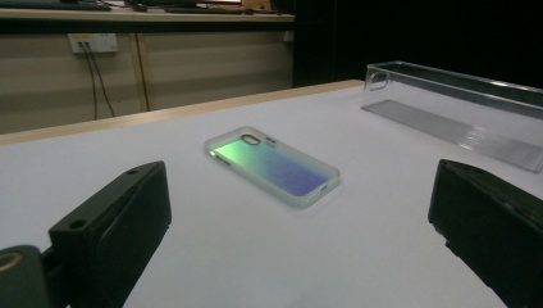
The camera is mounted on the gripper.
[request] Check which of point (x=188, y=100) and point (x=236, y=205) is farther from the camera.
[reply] point (x=188, y=100)
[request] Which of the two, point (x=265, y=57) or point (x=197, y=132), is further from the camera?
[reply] point (x=265, y=57)
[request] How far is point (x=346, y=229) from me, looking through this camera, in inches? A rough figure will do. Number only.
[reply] 9
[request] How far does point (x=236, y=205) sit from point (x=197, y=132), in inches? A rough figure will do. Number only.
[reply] 6
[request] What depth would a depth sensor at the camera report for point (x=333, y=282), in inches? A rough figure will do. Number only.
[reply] 7
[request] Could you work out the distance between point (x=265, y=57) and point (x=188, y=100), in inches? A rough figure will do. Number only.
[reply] 23
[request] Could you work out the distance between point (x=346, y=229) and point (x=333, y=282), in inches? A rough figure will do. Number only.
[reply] 2
